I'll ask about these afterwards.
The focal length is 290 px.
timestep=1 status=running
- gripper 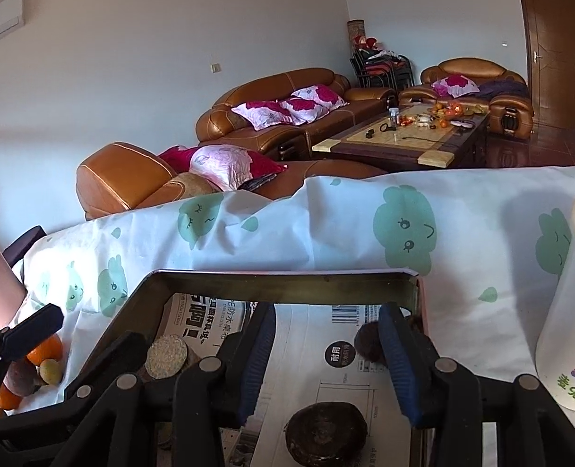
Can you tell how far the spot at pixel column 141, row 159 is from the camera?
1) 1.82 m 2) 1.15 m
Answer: 2
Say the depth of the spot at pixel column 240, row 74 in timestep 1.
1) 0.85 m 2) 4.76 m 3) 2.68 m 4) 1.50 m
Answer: 3
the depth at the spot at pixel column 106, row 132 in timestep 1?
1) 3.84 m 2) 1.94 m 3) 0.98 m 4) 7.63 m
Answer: 2
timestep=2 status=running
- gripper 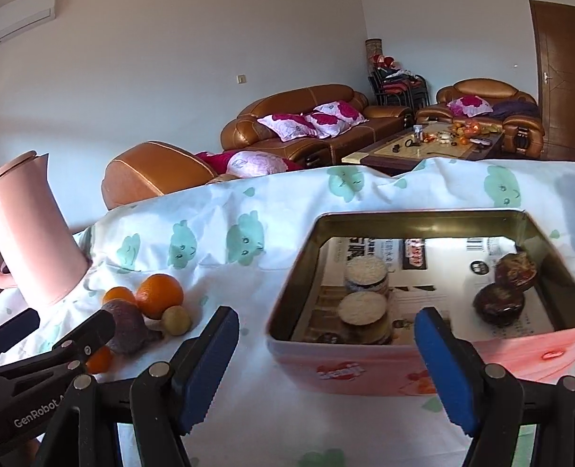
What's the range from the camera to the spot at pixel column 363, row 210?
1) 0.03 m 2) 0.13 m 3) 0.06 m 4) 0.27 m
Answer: 4
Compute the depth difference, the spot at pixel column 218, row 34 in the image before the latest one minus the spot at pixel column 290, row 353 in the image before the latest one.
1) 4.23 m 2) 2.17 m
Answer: 2
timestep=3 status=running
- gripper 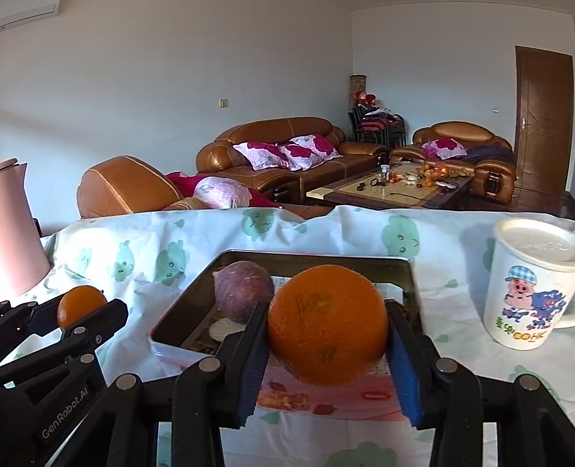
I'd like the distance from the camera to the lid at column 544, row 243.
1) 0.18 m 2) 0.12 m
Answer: 1
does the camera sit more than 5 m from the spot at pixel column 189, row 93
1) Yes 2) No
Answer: 2
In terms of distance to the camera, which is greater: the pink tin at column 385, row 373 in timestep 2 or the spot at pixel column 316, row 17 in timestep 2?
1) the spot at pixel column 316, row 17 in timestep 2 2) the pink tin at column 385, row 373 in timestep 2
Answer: 1
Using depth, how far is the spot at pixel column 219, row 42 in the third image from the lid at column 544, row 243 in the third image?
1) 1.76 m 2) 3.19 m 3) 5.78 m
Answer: 2
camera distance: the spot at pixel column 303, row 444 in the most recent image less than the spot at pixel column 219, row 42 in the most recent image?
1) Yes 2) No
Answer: 1
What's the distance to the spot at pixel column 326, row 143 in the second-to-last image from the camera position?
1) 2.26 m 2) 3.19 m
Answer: 1
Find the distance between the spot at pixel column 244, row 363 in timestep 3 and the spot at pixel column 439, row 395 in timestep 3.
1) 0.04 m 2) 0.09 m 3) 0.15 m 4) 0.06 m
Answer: 4
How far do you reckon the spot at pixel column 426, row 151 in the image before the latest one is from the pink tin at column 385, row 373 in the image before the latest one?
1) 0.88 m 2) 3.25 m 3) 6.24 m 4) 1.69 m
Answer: 4
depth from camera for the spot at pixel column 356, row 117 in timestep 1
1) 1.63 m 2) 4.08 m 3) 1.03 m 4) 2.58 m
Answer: 4
